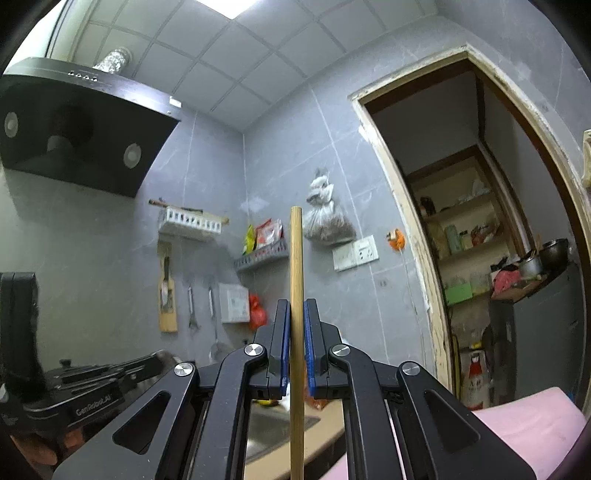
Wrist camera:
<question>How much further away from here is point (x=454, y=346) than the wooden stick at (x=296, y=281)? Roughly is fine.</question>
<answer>About 110 cm.</answer>
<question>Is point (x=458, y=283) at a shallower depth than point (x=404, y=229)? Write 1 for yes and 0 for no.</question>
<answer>0</answer>
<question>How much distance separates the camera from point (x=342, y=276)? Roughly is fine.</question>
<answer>About 82 cm.</answer>
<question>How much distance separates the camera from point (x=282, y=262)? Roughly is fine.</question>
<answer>About 102 cm.</answer>
